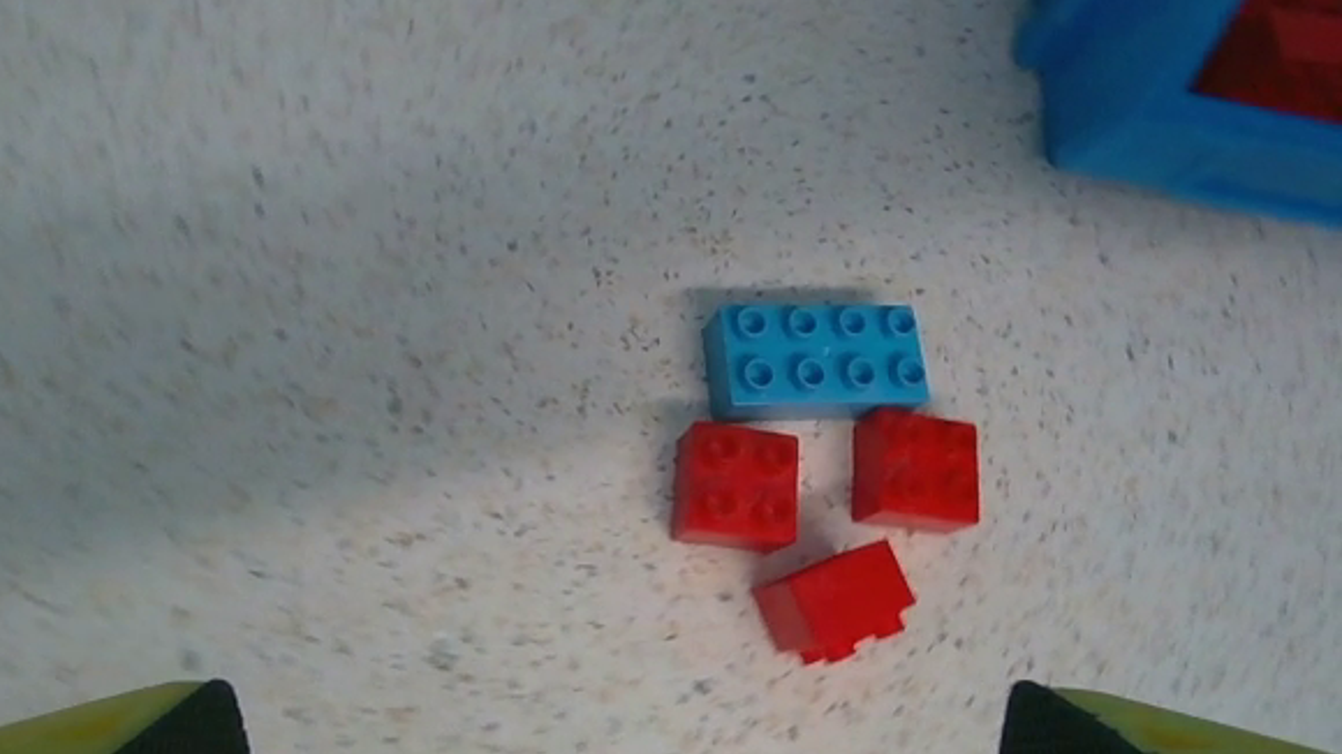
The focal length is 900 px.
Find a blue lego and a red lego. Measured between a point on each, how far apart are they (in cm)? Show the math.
Blue lego: pixel (783, 361), depth ≈ 26.7 cm
Red lego: pixel (736, 482), depth ≈ 25.2 cm
Offset across the image ≈ 3.8 cm
Depth offset = 26.7 - 25.2 = 1.5 cm
Total distance = √(offset across the image² + depth offset²) = √(3.8² + 1.5²) = 4.1 cm
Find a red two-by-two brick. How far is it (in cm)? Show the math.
Location: (845, 600)
Opposite edges: (772, 635), (904, 579)
Span in pixels = √((904 - 772)² + (635 - 579)²) = 143 px
Real span ≈ 3.9 cm
Distance from the camera = focal length · real span / span in pixels = 900 · 3.9 / 143 = 24.5 cm
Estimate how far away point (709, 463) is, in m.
0.25
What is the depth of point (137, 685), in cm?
22.7
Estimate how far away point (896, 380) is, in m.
0.27
